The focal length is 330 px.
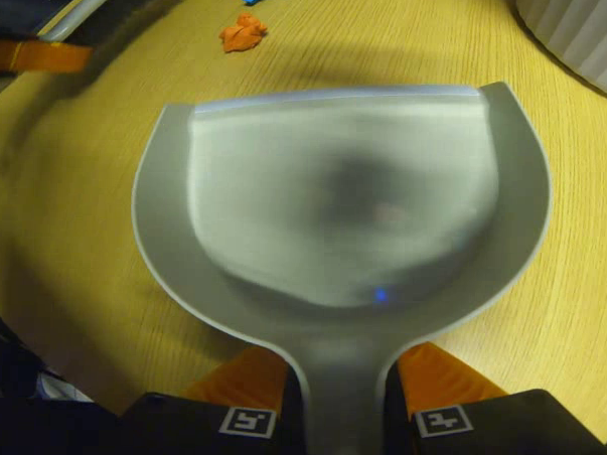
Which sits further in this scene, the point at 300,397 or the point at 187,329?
the point at 187,329

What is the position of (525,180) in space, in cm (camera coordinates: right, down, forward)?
(10.3, -2.2, 12.2)

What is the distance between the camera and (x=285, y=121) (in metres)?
0.17

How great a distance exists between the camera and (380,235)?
0.15m

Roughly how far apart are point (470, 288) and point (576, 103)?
0.19 metres

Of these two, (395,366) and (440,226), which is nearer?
(395,366)

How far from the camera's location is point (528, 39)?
6.84 inches

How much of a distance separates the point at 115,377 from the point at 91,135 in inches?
8.71

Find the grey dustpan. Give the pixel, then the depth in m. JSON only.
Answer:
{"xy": [340, 191], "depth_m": 0.162}

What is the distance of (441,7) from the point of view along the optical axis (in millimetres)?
194

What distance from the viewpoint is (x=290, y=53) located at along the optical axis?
0.20m

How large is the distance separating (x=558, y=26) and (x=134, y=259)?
0.36 m

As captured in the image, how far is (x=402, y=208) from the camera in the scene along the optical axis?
0.506ft

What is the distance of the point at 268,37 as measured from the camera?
0.700 feet

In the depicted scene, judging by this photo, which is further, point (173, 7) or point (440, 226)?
point (173, 7)

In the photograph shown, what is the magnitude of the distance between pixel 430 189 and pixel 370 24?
165mm

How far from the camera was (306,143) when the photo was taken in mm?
167

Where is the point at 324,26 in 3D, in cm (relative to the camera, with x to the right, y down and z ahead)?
(1.2, -17.7, 20.7)

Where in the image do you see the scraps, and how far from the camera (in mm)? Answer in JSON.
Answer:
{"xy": [243, 32], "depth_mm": 199}
